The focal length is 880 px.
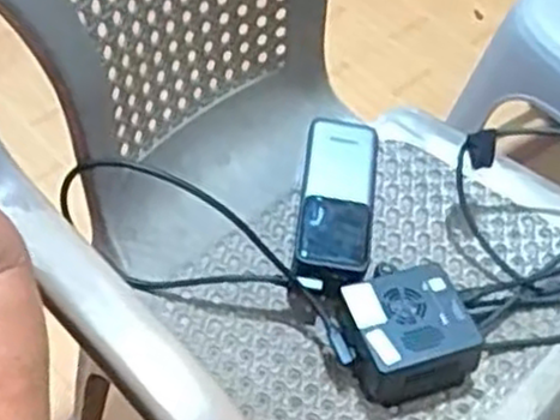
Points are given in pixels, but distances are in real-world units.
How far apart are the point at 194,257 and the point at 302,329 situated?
0.318 ft

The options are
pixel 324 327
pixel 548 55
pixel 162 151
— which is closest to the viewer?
pixel 324 327

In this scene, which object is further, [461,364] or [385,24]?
[385,24]

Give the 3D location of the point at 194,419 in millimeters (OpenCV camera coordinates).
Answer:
(-37, 90, 378)

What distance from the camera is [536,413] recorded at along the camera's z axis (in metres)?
0.598

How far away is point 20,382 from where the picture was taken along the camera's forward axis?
0.316 metres

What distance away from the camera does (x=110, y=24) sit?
0.560m

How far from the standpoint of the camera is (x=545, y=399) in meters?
0.604

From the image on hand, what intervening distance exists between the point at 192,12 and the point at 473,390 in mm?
326

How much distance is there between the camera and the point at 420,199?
2.347 feet

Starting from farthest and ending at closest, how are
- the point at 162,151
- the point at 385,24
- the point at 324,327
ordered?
the point at 385,24
the point at 162,151
the point at 324,327

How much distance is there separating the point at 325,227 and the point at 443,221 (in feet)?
0.396

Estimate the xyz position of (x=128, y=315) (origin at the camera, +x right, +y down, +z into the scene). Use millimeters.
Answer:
(-69, 48, 400)

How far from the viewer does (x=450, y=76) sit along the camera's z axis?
1245mm

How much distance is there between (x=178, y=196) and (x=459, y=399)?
0.846 ft

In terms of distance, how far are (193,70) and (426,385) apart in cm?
28.2

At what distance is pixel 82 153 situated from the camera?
57.5 centimetres

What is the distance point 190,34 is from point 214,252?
16.1 centimetres

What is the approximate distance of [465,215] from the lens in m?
0.699

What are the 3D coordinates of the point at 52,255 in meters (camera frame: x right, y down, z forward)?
(-0.106, 0.021, 0.411)

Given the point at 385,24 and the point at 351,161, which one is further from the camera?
the point at 385,24

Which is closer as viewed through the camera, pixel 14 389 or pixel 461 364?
pixel 14 389

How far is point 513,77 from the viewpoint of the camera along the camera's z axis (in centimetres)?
89.7
